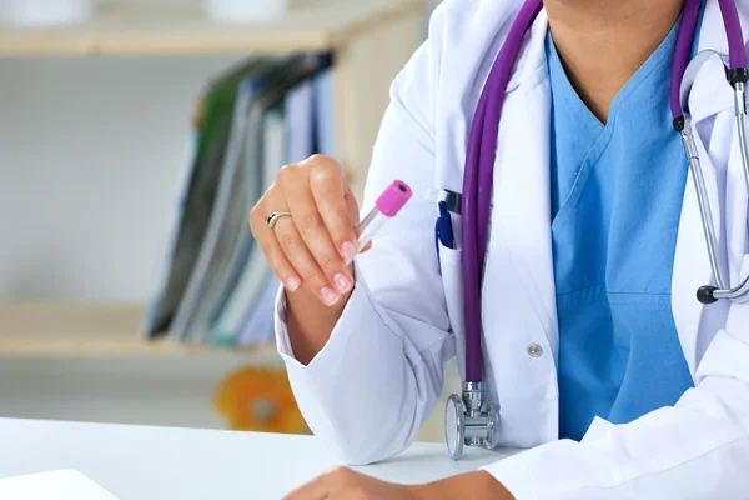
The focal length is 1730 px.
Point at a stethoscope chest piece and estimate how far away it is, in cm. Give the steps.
Location: (469, 421)
Endpoints: (458, 459), (473, 383)
Size in pixels = sqrt((473 - 458)^2 + (459 - 383)^2) = 77 px
True size: about 7.8 cm
Depth = focal length * true size / size in pixels = 1730 * 7.8 / 77 = 175.2 cm
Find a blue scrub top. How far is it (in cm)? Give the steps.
Location: (618, 248)
Endpoints: (614, 420), (674, 30)
Size in pixels = sqrt((674 - 614)^2 + (420 - 30)^2) = 395 px
True size: about 40.8 cm
Depth = focal length * true size / size in pixels = 1730 * 40.8 / 395 = 178.7 cm
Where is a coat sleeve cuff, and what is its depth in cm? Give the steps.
Location: (337, 333)
Endpoints: (279, 353), (368, 299)
Size in pixels = sqrt((368 - 279)^2 + (353 - 299)^2) = 104 px
True size: about 10.4 cm
Depth = focal length * true size / size in pixels = 1730 * 10.4 / 104 = 173.0 cm
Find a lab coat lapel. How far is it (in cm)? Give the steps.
Location: (524, 210)
Endpoints: (521, 345), (543, 11)
Size in pixels = sqrt((543 - 521)^2 + (345 - 11)^2) = 335 px
True size: about 35.1 cm
Depth = focal length * true size / size in pixels = 1730 * 35.1 / 335 = 181.3 cm
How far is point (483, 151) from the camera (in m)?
1.835
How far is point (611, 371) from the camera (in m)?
1.818
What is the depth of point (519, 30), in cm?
187.9
